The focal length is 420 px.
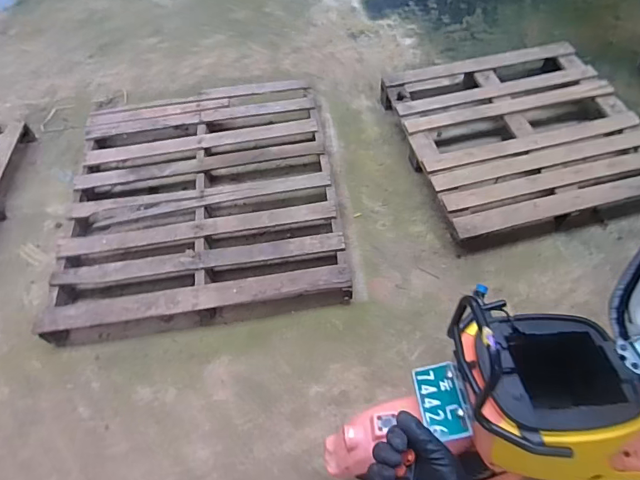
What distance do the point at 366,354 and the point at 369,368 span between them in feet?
0.156

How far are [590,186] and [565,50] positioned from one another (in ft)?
2.516

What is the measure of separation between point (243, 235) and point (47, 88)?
155.6 cm

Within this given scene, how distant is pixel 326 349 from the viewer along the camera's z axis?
4.784 feet

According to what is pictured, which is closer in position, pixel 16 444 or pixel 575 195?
pixel 16 444

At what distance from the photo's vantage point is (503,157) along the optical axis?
174.1 cm

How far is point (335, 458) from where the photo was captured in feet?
3.549

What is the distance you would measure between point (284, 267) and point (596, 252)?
1.163 metres

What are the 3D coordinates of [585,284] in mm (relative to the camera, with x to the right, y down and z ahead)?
(933, 156, 1449)

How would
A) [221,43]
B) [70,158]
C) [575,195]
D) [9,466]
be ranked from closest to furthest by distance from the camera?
[9,466] < [575,195] < [70,158] < [221,43]

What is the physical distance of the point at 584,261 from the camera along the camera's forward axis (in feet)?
4.995

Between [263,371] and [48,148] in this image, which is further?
[48,148]

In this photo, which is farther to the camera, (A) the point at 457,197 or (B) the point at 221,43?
(B) the point at 221,43

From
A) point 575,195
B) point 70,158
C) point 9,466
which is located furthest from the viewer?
point 70,158

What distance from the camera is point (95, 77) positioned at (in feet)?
7.895

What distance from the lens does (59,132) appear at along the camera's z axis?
218.1 cm

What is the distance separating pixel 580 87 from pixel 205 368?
1864 mm

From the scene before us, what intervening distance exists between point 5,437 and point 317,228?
123.8cm

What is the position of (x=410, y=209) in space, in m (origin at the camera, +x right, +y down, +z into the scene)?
(0.386, -0.129, 1.786)

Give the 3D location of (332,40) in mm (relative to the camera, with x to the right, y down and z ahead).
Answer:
(78, -1159, 2456)

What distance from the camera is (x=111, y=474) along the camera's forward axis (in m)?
1.284

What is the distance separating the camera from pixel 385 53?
230.0 centimetres

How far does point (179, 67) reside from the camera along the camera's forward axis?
2.419 m
